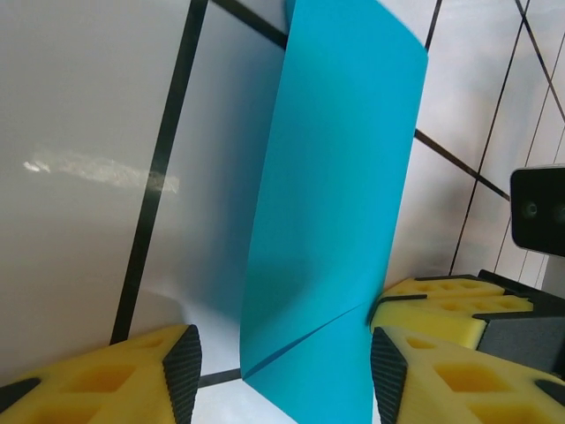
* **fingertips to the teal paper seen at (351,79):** 3 in
